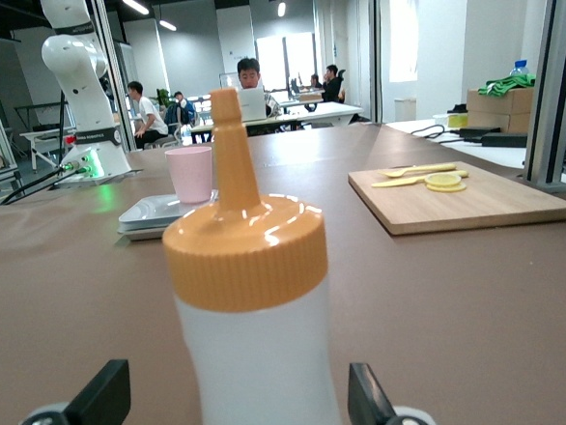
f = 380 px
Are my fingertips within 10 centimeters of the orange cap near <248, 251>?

Yes.

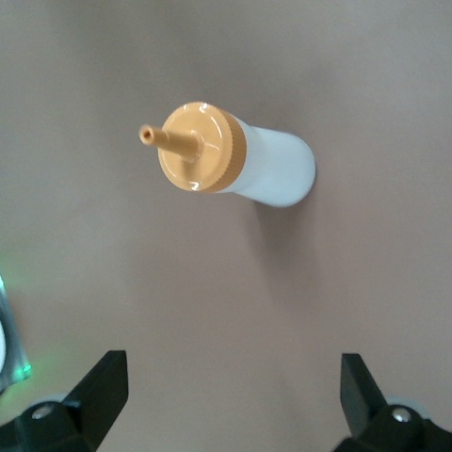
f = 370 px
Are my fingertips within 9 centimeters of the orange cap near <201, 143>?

No.

